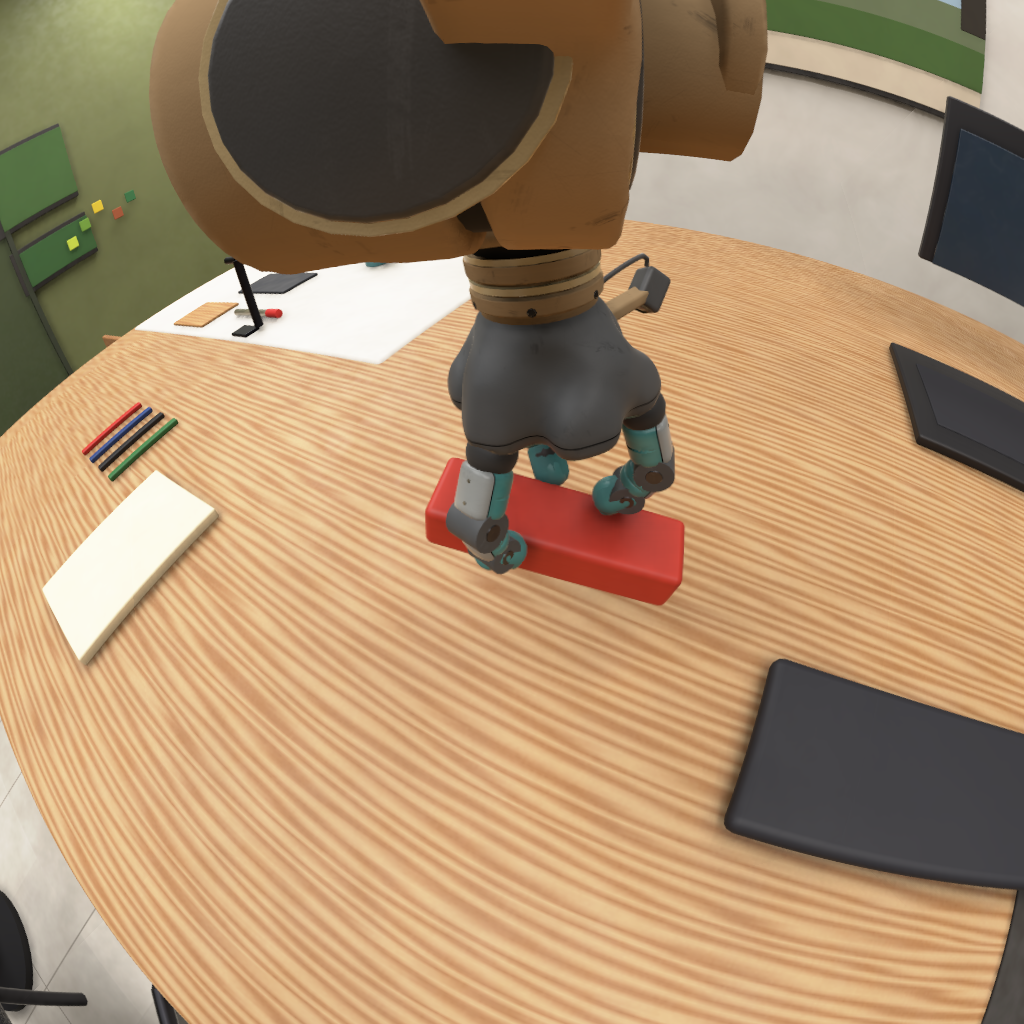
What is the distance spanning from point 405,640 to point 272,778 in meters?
0.158

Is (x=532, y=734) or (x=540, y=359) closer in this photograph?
(x=540, y=359)

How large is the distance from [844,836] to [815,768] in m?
0.056

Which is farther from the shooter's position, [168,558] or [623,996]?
[168,558]

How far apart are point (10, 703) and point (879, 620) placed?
93.1 cm

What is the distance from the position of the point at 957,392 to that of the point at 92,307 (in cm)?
336.0

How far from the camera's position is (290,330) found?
0.829 m

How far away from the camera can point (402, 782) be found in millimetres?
300

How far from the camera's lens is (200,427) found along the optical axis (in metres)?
0.637

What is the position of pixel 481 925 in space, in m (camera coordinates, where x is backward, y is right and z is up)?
(-0.229, -0.019, -0.261)

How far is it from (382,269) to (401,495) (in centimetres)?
78.7

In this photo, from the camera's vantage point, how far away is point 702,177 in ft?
5.914

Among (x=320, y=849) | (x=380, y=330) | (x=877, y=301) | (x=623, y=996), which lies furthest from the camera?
(x=877, y=301)

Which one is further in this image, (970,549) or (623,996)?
(970,549)

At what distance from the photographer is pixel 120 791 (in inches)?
10.88

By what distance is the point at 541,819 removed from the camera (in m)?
0.278

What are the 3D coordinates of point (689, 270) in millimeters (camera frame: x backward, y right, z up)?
(-917, 384, 523)

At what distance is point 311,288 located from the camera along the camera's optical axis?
0.996 metres

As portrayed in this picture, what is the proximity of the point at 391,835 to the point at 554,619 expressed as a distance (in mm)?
209

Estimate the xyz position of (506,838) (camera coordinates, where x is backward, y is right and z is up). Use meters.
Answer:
(-0.271, -0.004, -0.215)

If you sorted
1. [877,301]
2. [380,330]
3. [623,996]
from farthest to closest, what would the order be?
[877,301]
[380,330]
[623,996]

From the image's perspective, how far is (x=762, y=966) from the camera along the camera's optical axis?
0.184 m

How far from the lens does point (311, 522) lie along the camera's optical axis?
1.573 ft
